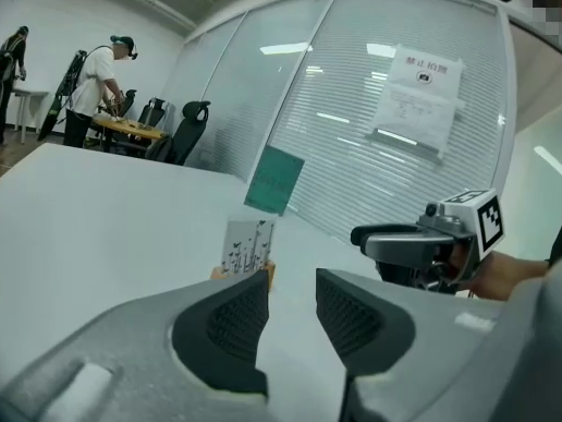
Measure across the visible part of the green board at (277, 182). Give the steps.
Real size ≈ 16.1 cm
Edges: (255, 174), (293, 188)
Size in pixels = √((293 - 255)² + (188 - 174)²) = 40 px
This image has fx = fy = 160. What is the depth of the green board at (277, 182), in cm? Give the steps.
Distance from the camera = focal length × real size / size in pixels = 160 × 16.1 / 40 = 64.4 cm
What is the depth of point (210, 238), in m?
0.36
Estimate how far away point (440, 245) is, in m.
0.14
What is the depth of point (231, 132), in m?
1.15
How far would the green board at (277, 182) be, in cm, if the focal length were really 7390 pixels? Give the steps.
Distance from the camera = focal length × real size / size in pixels = 7390 × 16.1 / 40 = 2974.5 cm
